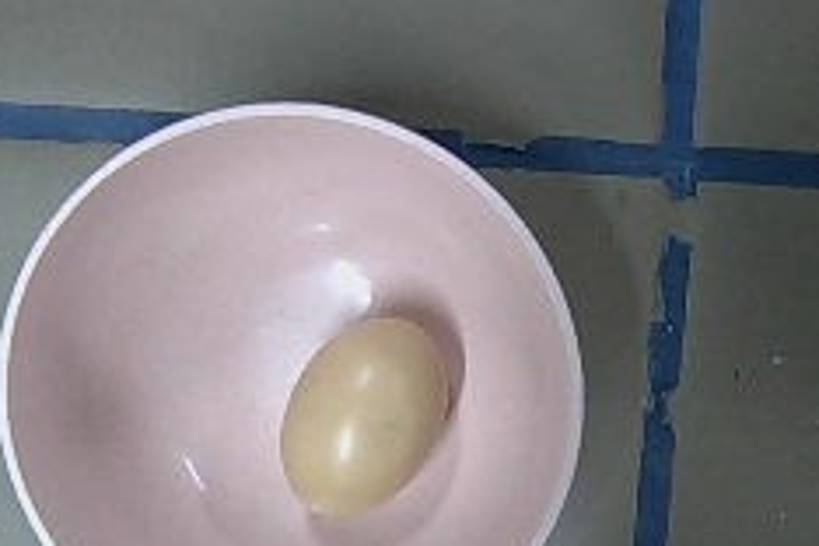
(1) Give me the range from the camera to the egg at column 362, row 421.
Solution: It's 17.8 inches away.
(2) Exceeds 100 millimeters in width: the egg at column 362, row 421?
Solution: No
